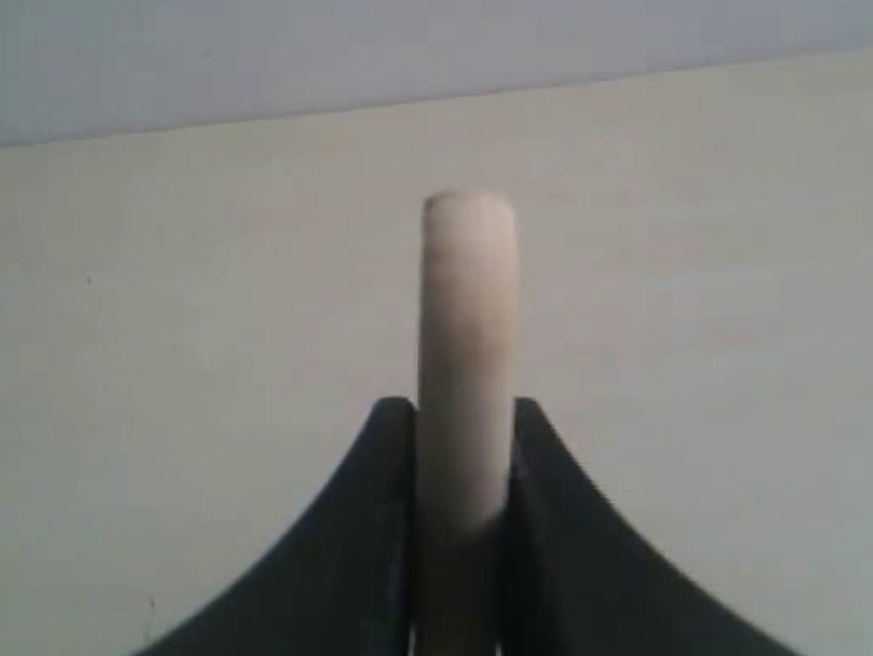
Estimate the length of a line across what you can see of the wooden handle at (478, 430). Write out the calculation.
Actual span: about 1.0 cm
Edge pixels: (418, 429), (512, 432)
Span in the image = sqrt((512 - 418)^2 + (432 - 429)^2) = 94 px
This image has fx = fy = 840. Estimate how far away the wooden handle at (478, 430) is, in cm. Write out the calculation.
Distance from the camera = focal length * actual span / span in the image = 840 * 1.0 / 94 = 8.9 cm
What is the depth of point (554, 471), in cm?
9.5
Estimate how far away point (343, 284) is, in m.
0.37
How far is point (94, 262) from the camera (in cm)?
38.9
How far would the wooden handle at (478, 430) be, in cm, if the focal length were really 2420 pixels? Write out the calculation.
Distance from the camera = focal length * actual span / span in the image = 2420 * 1.0 / 94 = 25.7 cm
